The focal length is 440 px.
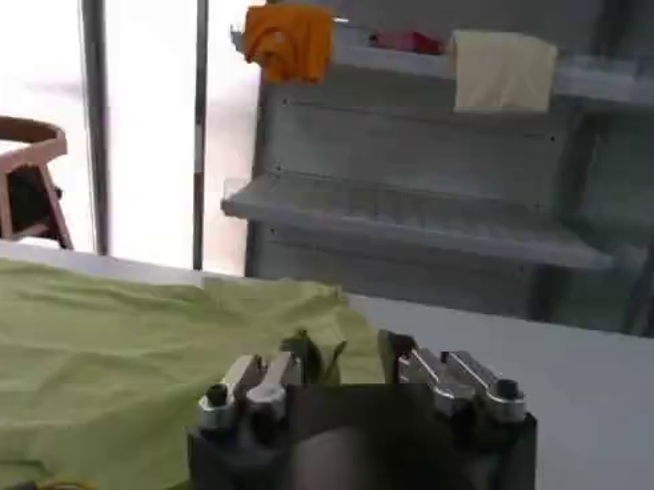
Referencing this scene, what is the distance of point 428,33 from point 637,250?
0.784 metres

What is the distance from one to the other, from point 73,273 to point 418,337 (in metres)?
0.360

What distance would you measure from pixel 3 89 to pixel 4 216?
753 mm

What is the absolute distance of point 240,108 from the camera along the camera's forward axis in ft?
5.100

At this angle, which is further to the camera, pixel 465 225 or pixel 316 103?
pixel 316 103

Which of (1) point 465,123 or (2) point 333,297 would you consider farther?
(1) point 465,123

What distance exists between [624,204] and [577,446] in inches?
45.44

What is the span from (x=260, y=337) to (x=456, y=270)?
110.1 cm

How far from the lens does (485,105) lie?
2.979 feet

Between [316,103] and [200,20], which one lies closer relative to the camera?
[200,20]

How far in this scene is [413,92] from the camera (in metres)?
1.265

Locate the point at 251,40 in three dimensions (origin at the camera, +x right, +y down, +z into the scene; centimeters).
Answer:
(-15.8, -42.6, 92.9)

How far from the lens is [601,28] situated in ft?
3.840

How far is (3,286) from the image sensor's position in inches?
16.60

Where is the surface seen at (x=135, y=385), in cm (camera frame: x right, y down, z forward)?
(-13.6, 10.0, 31.2)

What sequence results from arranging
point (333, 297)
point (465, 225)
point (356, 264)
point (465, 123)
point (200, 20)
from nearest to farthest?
point (333, 297) → point (200, 20) → point (465, 225) → point (465, 123) → point (356, 264)

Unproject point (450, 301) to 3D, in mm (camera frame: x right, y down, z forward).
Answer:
(403, 184, 1421)

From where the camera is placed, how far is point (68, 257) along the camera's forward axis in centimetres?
50.4

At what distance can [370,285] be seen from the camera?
4.731ft

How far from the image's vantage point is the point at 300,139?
135.1 centimetres

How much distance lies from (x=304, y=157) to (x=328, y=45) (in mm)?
479

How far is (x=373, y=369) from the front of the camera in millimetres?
362

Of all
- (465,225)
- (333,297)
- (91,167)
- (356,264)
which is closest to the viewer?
(333,297)
